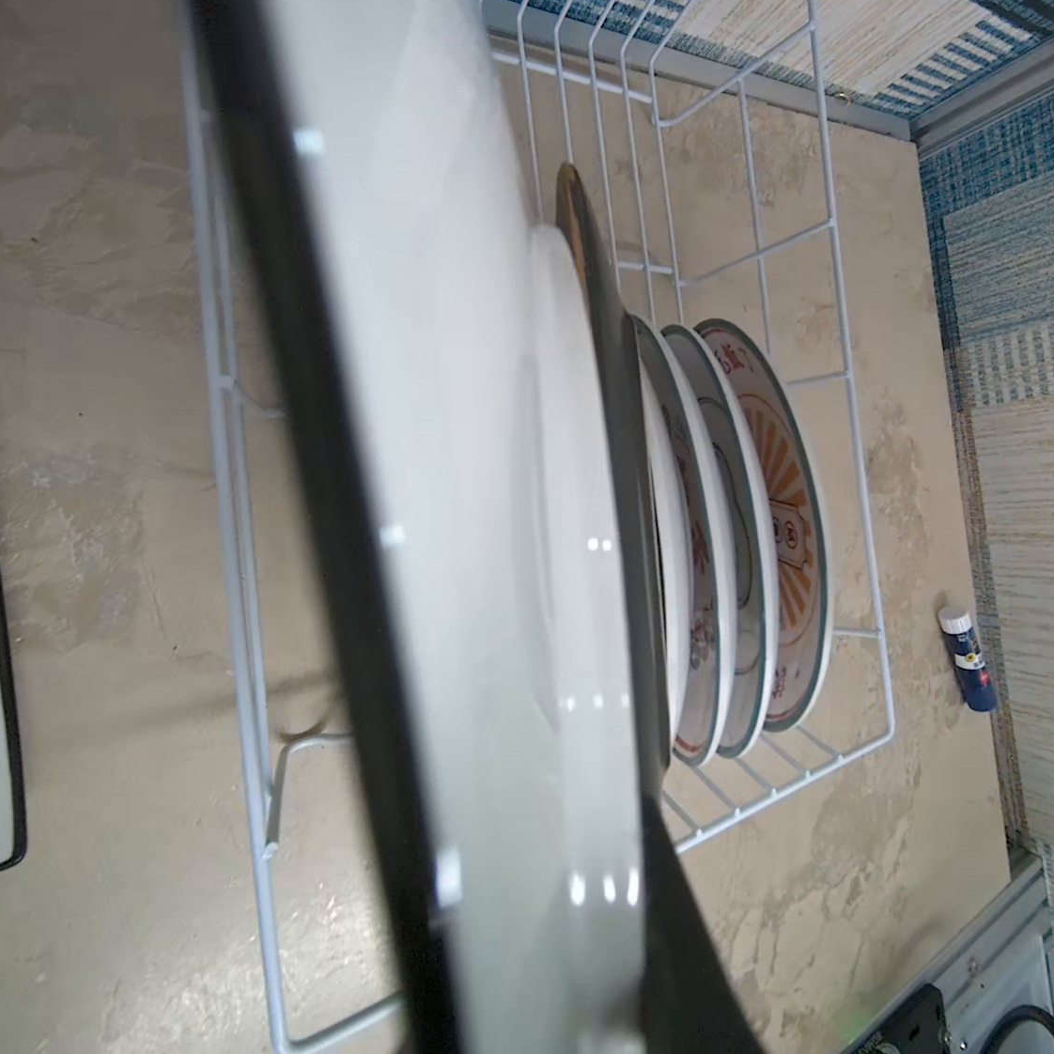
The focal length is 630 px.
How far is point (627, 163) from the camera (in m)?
0.441
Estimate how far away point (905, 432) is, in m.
0.590
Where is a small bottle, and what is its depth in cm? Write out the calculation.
Position in the image: (956, 625)
Opposite edges: (952, 607), (985, 711)
Span in pixels = sqrt((985 - 952)^2 + (711 - 607)^2) = 109 px
Real span: about 10.1 cm
Distance = focal length * real span / span in pixels = 630 * 10.1 / 109 = 58.4 cm
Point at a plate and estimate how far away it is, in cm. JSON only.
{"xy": [794, 496], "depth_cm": 24.2}
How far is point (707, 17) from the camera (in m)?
0.474
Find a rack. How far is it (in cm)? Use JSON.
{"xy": [650, 3], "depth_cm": 44.8}
